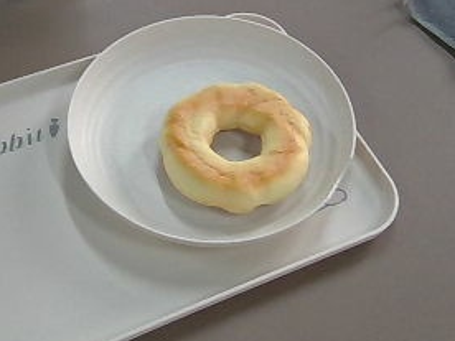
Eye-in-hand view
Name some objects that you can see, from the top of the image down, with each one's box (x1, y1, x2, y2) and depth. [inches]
white plate: [68, 16, 356, 245]; 21.8 in
ring-shaped bread: [160, 82, 312, 214]; 19.4 in

